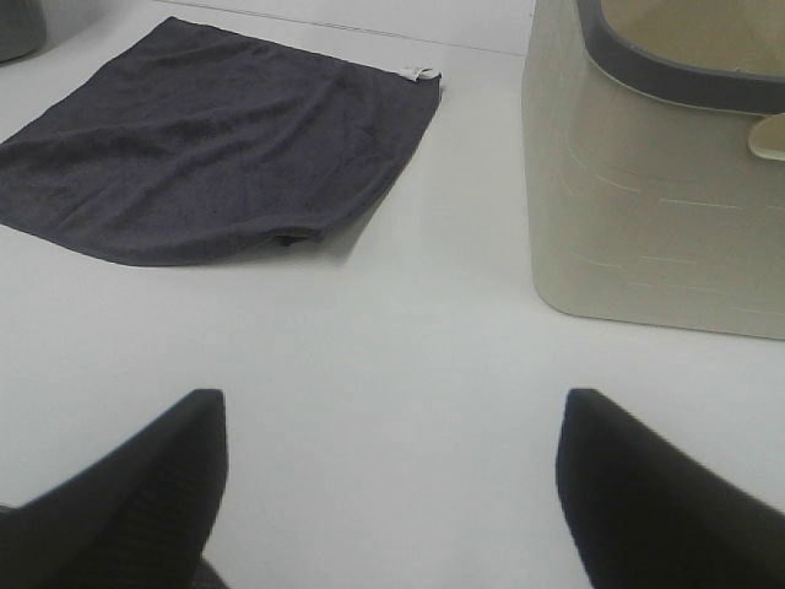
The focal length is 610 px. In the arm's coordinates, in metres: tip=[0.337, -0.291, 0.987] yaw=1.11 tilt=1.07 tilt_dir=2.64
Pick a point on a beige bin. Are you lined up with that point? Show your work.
Beige bin: pixel (655, 140)
Going straight down, the gripper lands: below the image
Error right in the image ≈ 0.146 m
Error up in the image ≈ 0.203 m
Image right, in the arm's axes = (cos(yaw), sin(yaw)) = (cos(1.11), sin(1.11)) = (0.445, 0.896)
Image up, in the arm's axes = (-sin(yaw), cos(yaw)) = (-0.896, 0.445)
Move = error right × image right + error up × image up = 0.146 × (0.445, 0.896) + 0.203 × (-0.896, 0.445) = (-0.117, 0.221) m
Target = tip + move = (0.337, -0.291) + (-0.117, 0.221) = (0.220, -0.070) m
Length of the move = √((-0.117)² + 0.221²) = 0.250 m
Lined up (within 0.02 m)? 0.250 ≥ 0.02, so no
